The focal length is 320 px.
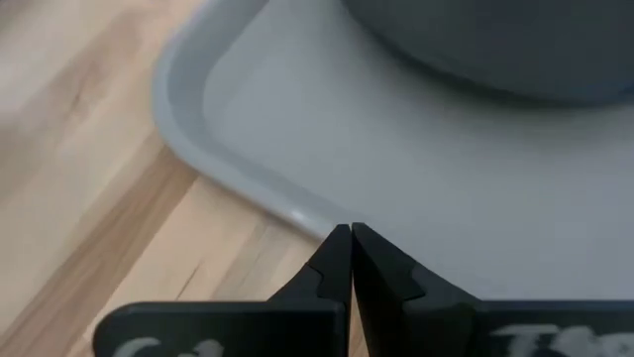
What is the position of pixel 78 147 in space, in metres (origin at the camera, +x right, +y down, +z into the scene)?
(-0.149, -0.021, 0.196)

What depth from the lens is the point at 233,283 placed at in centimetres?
15.8

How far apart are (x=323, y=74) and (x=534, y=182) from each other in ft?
0.433

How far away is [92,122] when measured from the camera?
0.663 ft

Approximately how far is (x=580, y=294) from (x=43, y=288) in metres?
0.263

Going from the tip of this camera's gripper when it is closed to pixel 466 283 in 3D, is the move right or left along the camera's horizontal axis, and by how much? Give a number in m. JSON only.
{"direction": "right", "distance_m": 0.058}

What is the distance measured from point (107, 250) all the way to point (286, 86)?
13.6 centimetres

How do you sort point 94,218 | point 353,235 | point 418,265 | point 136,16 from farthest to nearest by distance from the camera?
point 136,16
point 94,218
point 353,235
point 418,265

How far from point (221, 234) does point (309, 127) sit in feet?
0.252

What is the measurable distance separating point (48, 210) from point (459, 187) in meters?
0.229

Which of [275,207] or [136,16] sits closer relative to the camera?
[275,207]

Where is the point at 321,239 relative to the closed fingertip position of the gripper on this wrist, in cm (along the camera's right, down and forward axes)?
(-0.9, 1.0, 5.2)

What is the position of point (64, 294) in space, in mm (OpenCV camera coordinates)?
(-131, 58, 163)

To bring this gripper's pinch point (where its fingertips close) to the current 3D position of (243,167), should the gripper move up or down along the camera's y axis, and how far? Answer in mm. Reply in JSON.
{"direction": "up", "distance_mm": 27}

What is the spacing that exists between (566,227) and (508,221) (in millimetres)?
27

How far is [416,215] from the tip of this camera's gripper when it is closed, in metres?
0.066

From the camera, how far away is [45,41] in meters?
0.232

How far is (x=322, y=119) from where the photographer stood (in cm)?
18.8

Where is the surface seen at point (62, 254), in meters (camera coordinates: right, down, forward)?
(-0.139, 0.039, 0.171)

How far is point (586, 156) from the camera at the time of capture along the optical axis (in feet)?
0.547

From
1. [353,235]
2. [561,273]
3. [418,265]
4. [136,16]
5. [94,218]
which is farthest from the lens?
[136,16]

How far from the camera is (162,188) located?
18.1 cm

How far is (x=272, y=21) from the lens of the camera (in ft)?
0.716

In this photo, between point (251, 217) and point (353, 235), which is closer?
point (353, 235)

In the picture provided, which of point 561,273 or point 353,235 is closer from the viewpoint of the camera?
point 353,235

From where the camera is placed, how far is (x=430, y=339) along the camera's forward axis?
48 mm

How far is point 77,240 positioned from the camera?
6.84 inches
